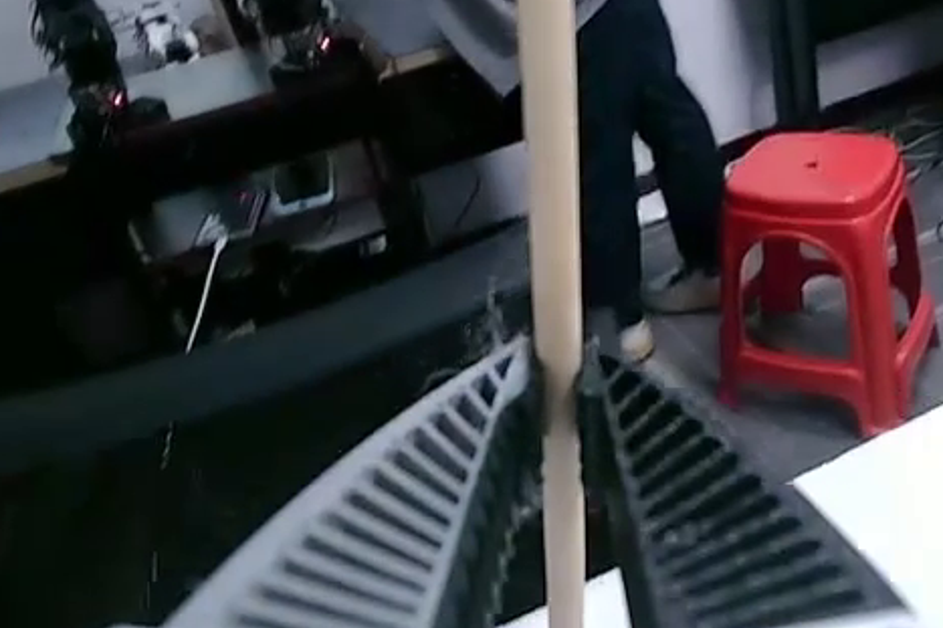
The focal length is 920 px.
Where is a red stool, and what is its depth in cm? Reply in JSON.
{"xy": [826, 192], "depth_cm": 153.9}
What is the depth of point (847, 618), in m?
0.080
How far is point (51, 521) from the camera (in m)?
0.487
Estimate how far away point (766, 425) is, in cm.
162.0
